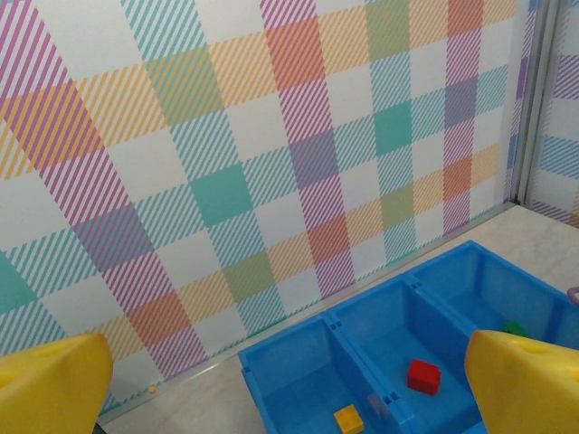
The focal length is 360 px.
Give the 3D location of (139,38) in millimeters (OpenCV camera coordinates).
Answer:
(-182, -227, 444)

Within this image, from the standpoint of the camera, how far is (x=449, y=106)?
717mm

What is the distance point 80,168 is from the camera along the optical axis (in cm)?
47.3

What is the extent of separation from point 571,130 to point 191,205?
2.712ft

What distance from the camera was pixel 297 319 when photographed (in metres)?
0.745

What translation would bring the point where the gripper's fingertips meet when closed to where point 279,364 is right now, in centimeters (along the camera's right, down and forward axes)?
(-0.9, 20.1, 47.6)

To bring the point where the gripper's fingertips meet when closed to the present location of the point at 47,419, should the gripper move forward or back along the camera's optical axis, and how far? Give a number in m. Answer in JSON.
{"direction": "back", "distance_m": 0.023}

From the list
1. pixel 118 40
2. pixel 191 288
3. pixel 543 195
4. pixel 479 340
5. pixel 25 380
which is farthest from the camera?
pixel 543 195

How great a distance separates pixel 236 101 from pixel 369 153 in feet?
0.919

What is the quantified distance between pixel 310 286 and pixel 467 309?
298 millimetres

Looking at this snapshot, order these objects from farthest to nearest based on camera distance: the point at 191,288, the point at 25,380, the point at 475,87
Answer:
the point at 475,87 → the point at 191,288 → the point at 25,380

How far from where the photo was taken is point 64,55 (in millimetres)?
419

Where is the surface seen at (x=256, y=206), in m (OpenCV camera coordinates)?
(-0.048, -0.020, 0.615)

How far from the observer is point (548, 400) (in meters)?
0.066

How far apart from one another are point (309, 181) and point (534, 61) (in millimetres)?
572

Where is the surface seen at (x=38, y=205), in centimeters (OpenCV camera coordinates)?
(-32.8, -1.7, 46.9)

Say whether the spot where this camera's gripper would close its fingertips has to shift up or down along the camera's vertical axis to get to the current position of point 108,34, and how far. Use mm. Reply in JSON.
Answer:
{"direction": "up", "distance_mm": 259}

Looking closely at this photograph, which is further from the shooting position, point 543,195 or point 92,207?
point 543,195

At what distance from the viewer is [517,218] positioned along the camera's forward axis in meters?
0.842

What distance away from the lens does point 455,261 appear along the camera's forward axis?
0.636 m

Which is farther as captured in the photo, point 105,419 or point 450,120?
point 450,120

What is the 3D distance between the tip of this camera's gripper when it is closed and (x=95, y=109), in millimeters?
470

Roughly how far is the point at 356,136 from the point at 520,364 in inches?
23.95

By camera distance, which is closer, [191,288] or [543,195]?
[191,288]

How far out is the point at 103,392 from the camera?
0.300 ft

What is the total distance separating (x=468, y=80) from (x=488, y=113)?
112mm

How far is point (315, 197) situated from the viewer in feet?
2.171
